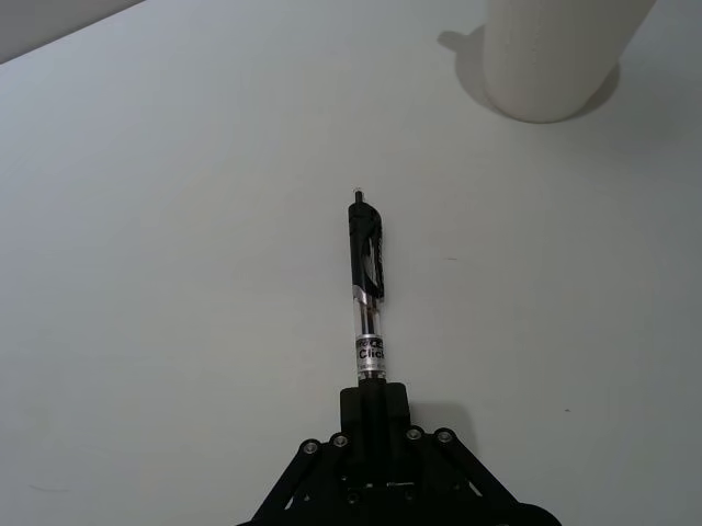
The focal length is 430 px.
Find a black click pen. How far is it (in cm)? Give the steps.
Location: (364, 275)
Edge pixels: (353, 284), (383, 283)
Apparent size = √((383 - 353)² + (284 - 283)²) = 30 px
Real size ≈ 1.3 cm
Depth = focal length × real size / apparent size = 430 × 1.3 / 30 = 18.6 cm
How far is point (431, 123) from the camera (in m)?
0.238
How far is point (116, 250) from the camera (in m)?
0.211
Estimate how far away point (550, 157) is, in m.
0.225
